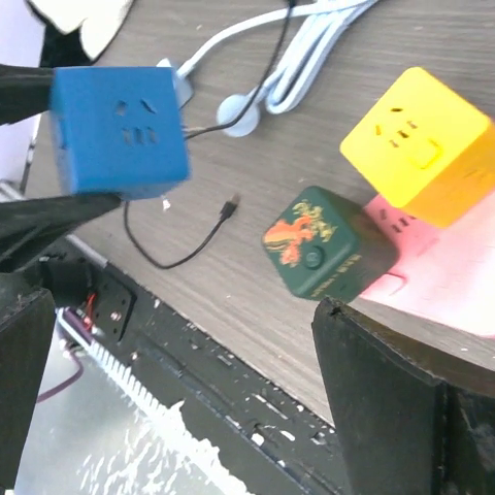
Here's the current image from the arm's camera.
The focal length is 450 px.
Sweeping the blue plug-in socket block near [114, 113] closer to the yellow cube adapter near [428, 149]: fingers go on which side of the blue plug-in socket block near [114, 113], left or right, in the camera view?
left
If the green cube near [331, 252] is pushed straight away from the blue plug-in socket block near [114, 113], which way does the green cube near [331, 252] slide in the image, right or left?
right
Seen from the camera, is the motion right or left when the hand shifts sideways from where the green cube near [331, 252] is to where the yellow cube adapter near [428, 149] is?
right
